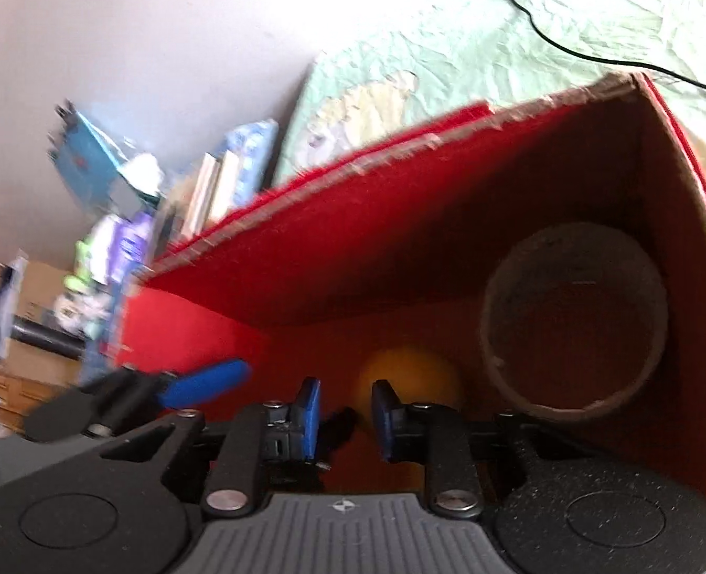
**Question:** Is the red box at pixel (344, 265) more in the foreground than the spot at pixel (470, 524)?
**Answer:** no

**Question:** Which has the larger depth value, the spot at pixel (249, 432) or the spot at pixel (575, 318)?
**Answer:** the spot at pixel (575, 318)

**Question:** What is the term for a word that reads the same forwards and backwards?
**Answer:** Such a word is called a palindrome.

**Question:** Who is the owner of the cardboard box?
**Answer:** The photograph does not indicate who owns the cardboard box.

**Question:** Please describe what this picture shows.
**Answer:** The picture shows a black and grey gripper with blue-tipped jaws reaching into a red cardboard box that holds a round-rimmed object and a blurry yellow-orange item, with pale green fabric and assorted belongings in the background.

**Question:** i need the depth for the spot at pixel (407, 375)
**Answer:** 167 mm

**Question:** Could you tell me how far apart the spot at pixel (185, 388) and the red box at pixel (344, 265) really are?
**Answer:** 106 mm

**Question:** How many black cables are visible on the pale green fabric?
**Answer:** There is one black cable on the pale green fabric.

